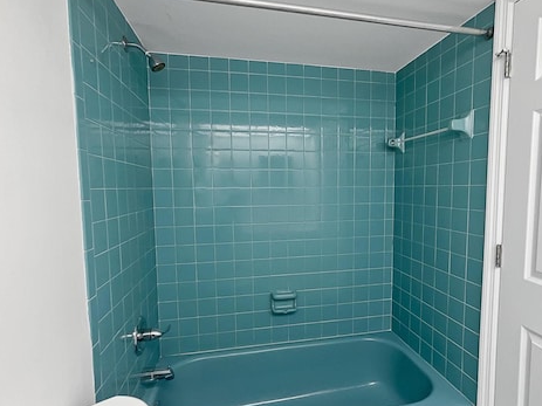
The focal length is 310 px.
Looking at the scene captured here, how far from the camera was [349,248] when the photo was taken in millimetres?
2061

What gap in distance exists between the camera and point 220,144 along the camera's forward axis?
6.32 ft

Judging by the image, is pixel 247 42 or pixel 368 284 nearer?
pixel 247 42

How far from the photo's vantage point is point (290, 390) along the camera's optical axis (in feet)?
6.39

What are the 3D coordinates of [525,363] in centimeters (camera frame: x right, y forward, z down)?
(97, 106, 61)

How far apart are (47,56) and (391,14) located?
1.35 m

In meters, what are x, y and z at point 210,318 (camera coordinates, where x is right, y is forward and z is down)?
(-0.38, 1.97, 0.74)

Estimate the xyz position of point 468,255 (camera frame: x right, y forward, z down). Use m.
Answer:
(0.92, 1.34, 0.25)

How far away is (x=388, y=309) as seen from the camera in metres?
2.09

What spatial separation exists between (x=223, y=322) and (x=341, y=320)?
0.80 metres

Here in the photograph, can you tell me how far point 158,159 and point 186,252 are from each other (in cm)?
58

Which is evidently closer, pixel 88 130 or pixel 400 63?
pixel 88 130

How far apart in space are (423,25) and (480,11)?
418 millimetres

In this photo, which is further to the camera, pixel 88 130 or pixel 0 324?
pixel 88 130

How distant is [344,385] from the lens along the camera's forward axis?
1.98m

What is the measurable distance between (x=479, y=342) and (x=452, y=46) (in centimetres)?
141

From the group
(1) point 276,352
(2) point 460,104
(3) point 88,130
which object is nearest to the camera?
(3) point 88,130

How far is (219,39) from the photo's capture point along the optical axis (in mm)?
1674

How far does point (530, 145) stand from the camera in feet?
3.37

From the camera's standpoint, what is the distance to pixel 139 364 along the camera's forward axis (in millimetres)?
1519

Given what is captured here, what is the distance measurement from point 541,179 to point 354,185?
1.11 m

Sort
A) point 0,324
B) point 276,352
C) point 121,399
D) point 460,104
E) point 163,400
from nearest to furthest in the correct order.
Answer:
1. point 0,324
2. point 121,399
3. point 460,104
4. point 163,400
5. point 276,352

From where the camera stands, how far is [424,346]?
5.55 feet
